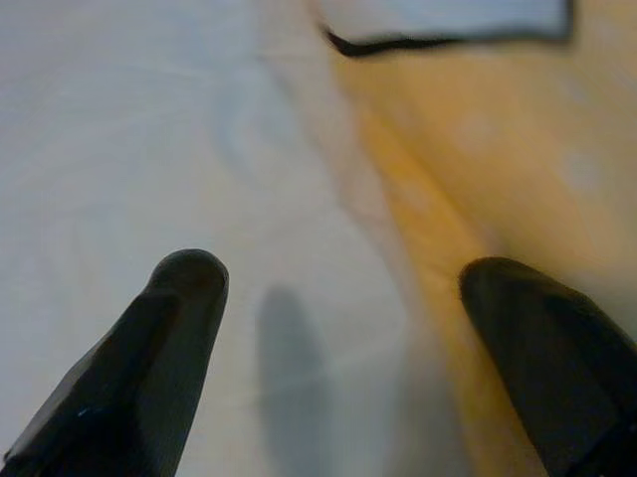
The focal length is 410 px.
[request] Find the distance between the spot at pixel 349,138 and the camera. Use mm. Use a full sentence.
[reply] In camera coordinates, the spot at pixel 349,138 has a depth of 173 millimeters.
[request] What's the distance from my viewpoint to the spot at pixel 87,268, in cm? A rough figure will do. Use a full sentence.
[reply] The distance from the camera to the spot at pixel 87,268 is 18 centimeters.
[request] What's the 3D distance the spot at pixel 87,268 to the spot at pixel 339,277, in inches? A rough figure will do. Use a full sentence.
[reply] The real-world distance between the spot at pixel 87,268 and the spot at pixel 339,277 is approximately 5 inches.
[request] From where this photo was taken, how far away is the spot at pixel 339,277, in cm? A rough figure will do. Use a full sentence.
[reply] In camera coordinates, the spot at pixel 339,277 has a depth of 15 centimeters.
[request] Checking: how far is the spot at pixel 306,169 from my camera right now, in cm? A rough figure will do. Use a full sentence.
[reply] The camera is separated from the spot at pixel 306,169 by 18 centimeters.
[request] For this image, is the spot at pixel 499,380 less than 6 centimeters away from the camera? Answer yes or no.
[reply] no
